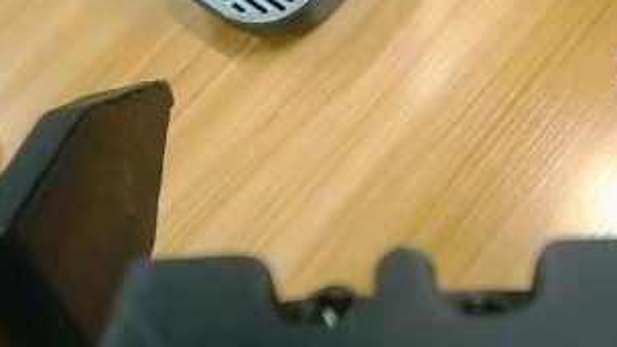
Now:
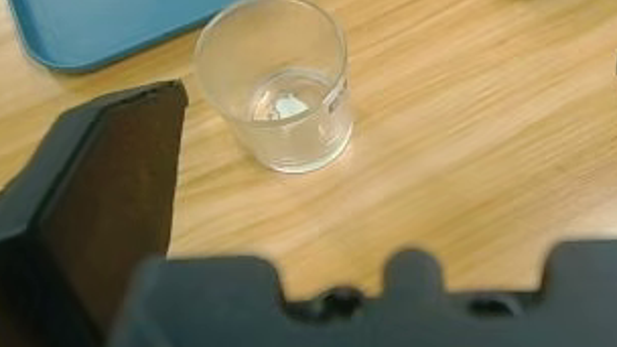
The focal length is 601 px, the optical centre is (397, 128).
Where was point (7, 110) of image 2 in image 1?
out of view
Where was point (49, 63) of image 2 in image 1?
out of view
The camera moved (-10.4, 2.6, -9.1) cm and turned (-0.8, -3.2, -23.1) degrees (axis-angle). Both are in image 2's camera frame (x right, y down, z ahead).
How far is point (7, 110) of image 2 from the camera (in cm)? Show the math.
Match in image 1: out of view, so can't triangulate
Depth by eye ≈ 36.6 cm
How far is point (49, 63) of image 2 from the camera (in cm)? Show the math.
Match in image 1: out of view, so can't triangulate
Depth by eye ≈ 36.8 cm
